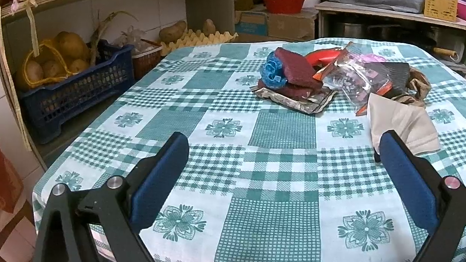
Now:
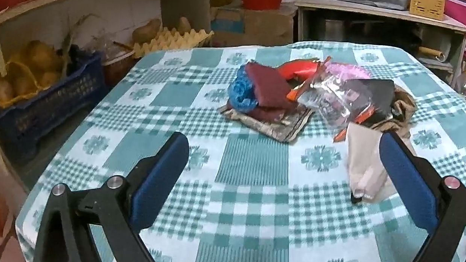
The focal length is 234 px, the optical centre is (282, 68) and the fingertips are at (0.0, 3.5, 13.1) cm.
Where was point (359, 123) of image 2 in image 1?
[379, 95]
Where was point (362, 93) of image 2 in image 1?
[381, 72]
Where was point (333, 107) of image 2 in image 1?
[355, 84]
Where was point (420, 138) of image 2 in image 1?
[434, 115]
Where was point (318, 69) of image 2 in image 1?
[341, 54]
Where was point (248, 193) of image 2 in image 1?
[279, 154]
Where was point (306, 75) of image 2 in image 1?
[330, 61]
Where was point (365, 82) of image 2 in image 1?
[383, 65]
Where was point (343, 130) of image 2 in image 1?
[364, 105]
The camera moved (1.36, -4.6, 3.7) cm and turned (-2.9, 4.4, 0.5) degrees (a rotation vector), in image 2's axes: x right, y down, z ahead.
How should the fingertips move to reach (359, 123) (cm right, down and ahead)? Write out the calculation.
Match in image 1: (379, 95)
Lens distortion: small
Corrected for the turn = (379, 95) rotated by (2.9, -4.4, -0.5) degrees = (358, 82)
Parallax in y = 82 - 123 = -41 px
Pixels from centre = 82 - 68 = 14 px
Depth = (focal length * move down - pixels from centre * move ahead) / parallax = (234 * (-4.6) - 14 * 3.7) / (-41) = (-1076.4 - 51.8) / (-41) = -1128.2 / (-41) = 27.5 cm
Right of the camera ~ 9.6 cm
Down from the camera ~ 6.9 cm
Offset = (right, down, depth) - fingertips = (9.6, 6.9, 27.5) - (0.0, 3.5, 13.1) = (9.6, 3.4, 14.4) cm
If I closed now, would that point be between the fingertips? no
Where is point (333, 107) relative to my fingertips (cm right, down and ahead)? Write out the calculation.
Match in image 1: (355, 84)
Lens distortion: small
Corrected for the turn = (355, 84) rotated by (2.9, -4.4, -0.5) degrees = (336, 71)
Parallax in y = 71 - 107 = -36 px
Pixels from centre = 71 - 68 = 3 px
Depth = (focal length * move down - pixels from centre * move ahead) / parallax = (234 * (-4.6) - 3 * 3.7) / (-36) = (-1076.4 - 11.1) / (-36) = -1087.5 / (-36) = 30.2 cm
Right of the camera ~ 6.8 cm
Down from the camera ~ 5.1 cm
Offset = (right, down, depth) - fingertips = (6.8, 5.1, 30.2) - (0.0, 3.5, 13.1) = (6.8, 1.6, 17.1) cm
If I closed now, would that point be between the fingertips? no
